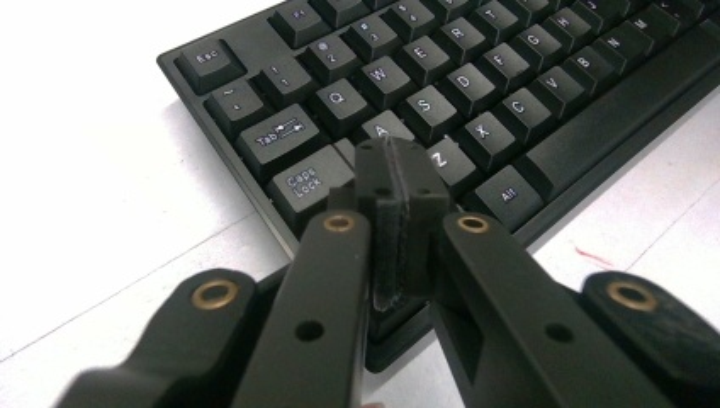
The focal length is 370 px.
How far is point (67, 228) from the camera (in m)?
0.116
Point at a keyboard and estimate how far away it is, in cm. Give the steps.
Pixel: (534, 87)
Endpoints: (201, 127), (666, 127)
Size in the image = 666 - 201 = 465 px
True size: about 16.7 cm
Distance = focal length * true size / size in the image = 370 * 16.7 / 465 = 13.3 cm
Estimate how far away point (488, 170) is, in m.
0.119
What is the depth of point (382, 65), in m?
0.129
